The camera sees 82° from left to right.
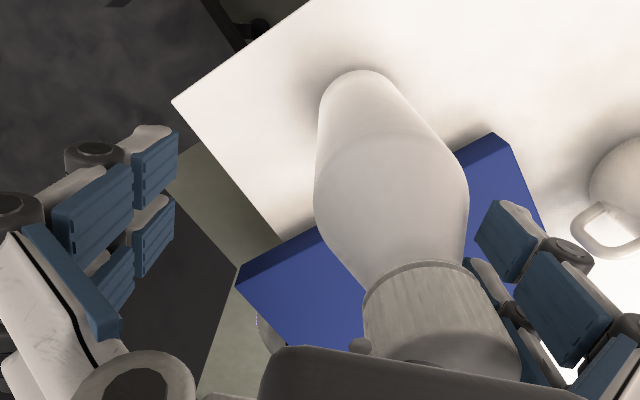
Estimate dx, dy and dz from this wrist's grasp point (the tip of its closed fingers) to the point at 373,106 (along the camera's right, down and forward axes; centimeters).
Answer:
(2.5, -5.5, 4.1)

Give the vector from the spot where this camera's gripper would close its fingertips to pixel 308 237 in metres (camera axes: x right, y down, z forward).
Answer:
(-0.014, 0.029, 0.210)

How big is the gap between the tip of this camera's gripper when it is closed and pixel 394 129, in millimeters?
46

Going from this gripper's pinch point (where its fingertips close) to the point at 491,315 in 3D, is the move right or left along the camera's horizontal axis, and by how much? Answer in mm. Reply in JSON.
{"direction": "right", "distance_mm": 39}

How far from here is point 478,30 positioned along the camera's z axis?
0.289 meters

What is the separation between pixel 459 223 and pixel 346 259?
4.2cm

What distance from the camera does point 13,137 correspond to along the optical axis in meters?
0.540

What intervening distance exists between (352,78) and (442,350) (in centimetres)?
22.4

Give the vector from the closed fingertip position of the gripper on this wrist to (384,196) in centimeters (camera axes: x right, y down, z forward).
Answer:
(2.0, -0.9, -2.0)

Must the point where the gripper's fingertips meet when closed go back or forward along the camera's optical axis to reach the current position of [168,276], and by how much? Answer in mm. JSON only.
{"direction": "forward", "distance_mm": 82}

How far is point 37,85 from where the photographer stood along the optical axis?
505 millimetres

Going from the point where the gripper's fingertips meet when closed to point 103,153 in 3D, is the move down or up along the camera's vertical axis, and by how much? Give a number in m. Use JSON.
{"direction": "up", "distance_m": 0.020}

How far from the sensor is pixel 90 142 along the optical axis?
10.8cm

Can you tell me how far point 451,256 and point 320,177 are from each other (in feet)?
0.220

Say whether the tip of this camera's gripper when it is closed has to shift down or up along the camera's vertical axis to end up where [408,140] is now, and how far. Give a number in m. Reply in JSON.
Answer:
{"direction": "up", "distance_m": 0.031}

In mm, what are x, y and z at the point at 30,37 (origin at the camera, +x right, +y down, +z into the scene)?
(-373, -209, 477)

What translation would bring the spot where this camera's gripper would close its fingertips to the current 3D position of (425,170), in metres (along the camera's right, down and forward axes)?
(0.036, -0.018, -0.012)

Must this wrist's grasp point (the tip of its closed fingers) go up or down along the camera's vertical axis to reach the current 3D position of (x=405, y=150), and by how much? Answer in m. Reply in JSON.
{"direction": "up", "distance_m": 0.026}

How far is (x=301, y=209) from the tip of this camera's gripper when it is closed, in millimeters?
216

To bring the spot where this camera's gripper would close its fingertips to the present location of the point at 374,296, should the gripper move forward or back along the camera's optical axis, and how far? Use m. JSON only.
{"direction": "back", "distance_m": 0.046}
